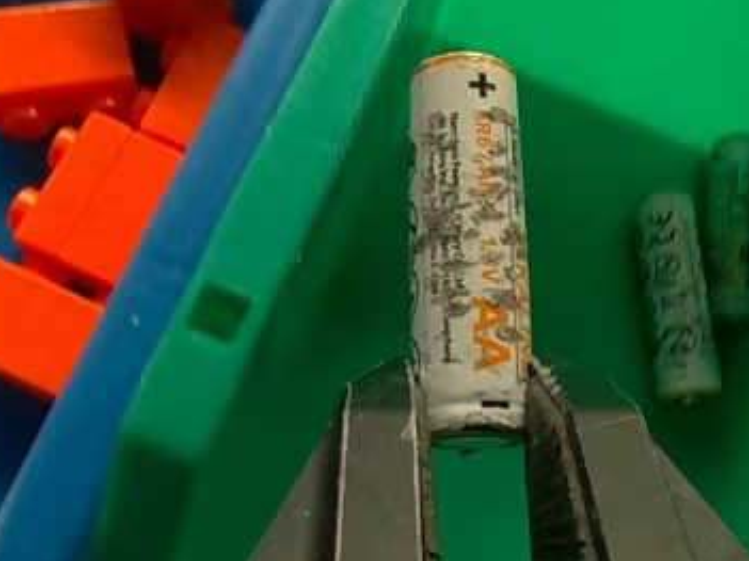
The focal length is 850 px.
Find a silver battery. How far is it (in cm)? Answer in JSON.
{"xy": [468, 222], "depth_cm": 10.5}
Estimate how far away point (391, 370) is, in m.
0.095
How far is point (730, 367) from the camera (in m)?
0.212
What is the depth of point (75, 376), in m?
0.115
